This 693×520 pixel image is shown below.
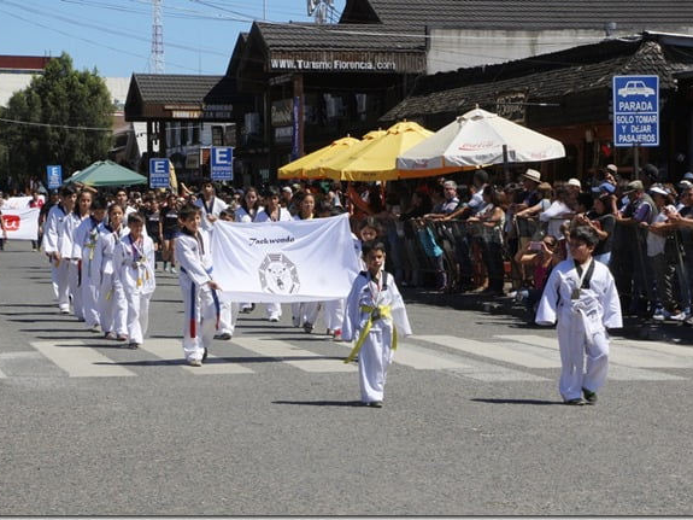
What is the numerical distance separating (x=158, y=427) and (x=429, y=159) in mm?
14616

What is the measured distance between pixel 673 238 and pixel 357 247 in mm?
3965

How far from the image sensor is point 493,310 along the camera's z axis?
69.0ft

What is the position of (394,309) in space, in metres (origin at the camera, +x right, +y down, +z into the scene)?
(0.41, 0.42, 12.04)

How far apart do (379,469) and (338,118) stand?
39.0m

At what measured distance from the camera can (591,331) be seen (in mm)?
11514

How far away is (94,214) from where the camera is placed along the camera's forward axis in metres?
18.9

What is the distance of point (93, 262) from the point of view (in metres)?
18.2

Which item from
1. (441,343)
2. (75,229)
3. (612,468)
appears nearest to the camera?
(612,468)

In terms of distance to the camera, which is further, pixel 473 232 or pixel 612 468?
pixel 473 232

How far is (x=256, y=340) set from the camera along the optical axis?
55.1 feet

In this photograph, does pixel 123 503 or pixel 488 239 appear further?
pixel 488 239

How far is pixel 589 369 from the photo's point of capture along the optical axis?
37.6ft

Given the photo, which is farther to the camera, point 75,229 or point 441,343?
point 75,229

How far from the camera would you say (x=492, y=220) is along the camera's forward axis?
2223 cm

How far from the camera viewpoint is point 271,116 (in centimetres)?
5069

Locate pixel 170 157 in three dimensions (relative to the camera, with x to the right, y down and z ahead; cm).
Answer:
(-863, -503, 6960)

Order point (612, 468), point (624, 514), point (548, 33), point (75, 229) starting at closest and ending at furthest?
point (624, 514)
point (612, 468)
point (75, 229)
point (548, 33)

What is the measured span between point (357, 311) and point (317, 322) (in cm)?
732

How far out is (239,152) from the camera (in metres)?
57.6

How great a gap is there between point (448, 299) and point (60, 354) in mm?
8873

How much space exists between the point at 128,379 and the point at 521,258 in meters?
8.13

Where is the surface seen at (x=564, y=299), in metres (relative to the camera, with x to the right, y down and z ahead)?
(1.80, 0.33, 11.77)
